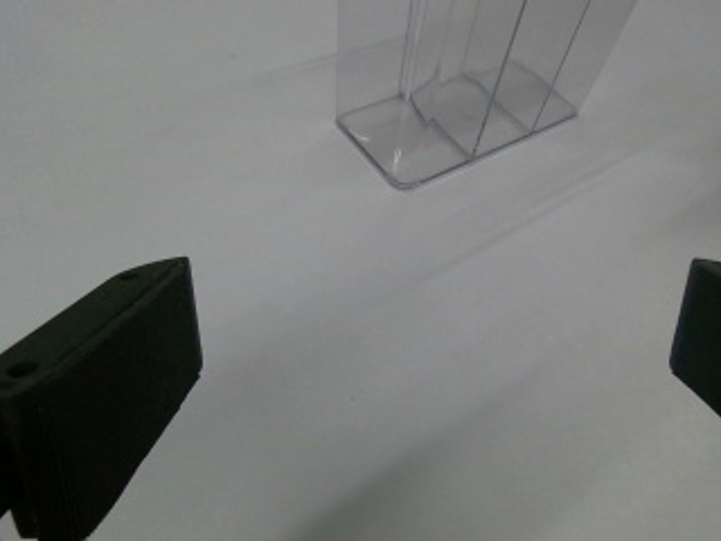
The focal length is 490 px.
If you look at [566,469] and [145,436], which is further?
[566,469]

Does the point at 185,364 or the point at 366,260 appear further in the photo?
the point at 366,260

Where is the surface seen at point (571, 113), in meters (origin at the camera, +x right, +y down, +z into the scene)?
(0.115, -0.086, 0.257)

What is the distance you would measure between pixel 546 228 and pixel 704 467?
0.108 meters

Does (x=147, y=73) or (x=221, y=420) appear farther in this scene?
(x=147, y=73)

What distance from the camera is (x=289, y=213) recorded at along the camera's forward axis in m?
0.208

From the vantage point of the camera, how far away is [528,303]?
7.45 inches

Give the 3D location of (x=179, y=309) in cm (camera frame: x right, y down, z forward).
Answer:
(-3.0, 0.7, 8.6)

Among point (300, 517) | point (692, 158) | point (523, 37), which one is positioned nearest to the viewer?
point (300, 517)

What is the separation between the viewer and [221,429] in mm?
156

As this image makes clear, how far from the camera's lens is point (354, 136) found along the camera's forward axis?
23.1 centimetres

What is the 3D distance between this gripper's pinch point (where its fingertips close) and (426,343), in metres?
0.067

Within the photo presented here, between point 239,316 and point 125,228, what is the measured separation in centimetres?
6.2

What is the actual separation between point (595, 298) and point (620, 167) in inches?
3.48

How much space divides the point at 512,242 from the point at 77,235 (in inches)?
6.82

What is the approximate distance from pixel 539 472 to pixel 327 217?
0.126 meters

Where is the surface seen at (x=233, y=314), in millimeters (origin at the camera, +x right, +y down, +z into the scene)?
(-45, 16, 179)

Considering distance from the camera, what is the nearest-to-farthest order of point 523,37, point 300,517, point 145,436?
point 145,436, point 300,517, point 523,37

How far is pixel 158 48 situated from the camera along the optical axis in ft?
0.880

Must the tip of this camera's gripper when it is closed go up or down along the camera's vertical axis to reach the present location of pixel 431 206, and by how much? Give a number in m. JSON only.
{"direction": "up", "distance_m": 0.036}

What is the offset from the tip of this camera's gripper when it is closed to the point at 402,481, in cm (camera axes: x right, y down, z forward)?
(-0.7, 5.7, 3.7)

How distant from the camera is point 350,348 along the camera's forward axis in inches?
6.85

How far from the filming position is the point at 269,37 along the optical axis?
0.928 feet

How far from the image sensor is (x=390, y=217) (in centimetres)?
21.0

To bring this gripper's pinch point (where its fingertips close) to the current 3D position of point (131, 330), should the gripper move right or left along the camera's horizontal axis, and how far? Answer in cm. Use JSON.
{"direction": "left", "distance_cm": 5.2}

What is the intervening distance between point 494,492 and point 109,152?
20.6cm

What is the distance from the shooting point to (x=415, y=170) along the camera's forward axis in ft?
0.701
